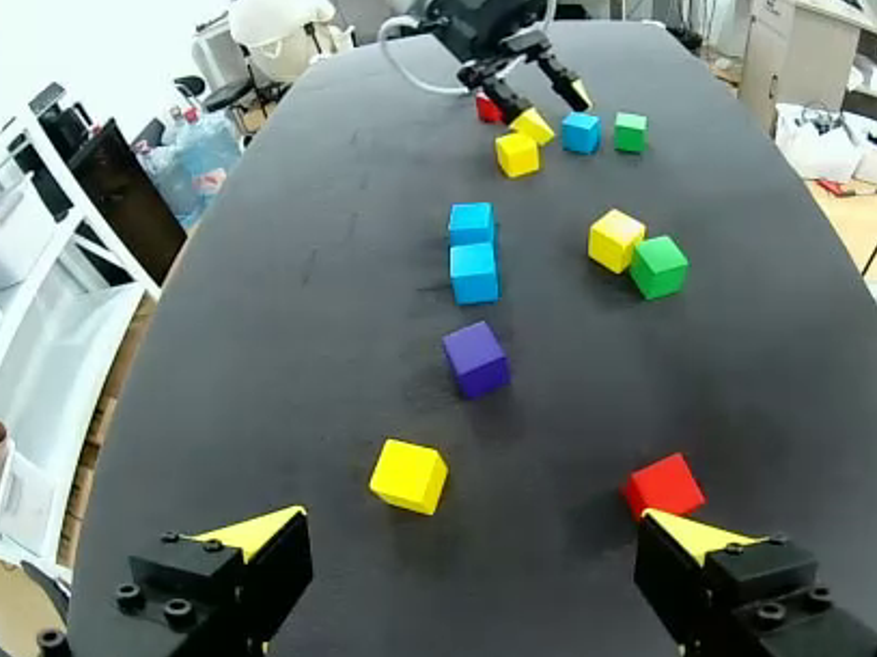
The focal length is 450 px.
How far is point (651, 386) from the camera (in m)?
0.270
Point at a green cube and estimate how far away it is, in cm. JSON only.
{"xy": [658, 270], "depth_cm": 28.4}
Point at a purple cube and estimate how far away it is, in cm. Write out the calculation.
Location: (477, 356)
Edge pixels: (465, 329), (490, 391)
Apparent size = sqrt((490 - 465)**2 + (391 - 329)**2) = 67 px
Physical size ~ 4.1 cm
Distance = focal length * physical size / apparent size = 450 * 4.1 / 67 = 27.5 cm
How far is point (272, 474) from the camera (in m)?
0.269
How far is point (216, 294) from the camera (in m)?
0.377
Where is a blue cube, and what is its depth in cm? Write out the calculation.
Location: (472, 259)
Edge pixels: (471, 244), (476, 301)
Apparent size = sqrt((476 - 471)**2 + (301 - 244)**2) = 57 px
Physical size ~ 4.1 cm
Distance = focal length * physical size / apparent size = 450 * 4.1 / 57 = 32.4 cm
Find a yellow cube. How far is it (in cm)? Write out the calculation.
Location: (410, 474)
Edge pixels: (399, 507), (418, 447)
Apparent size = sqrt((418 - 399)**2 + (507 - 447)**2) = 63 px
Physical size ~ 3.3 cm
Distance = focal length * physical size / apparent size = 450 * 3.3 / 63 = 23.6 cm
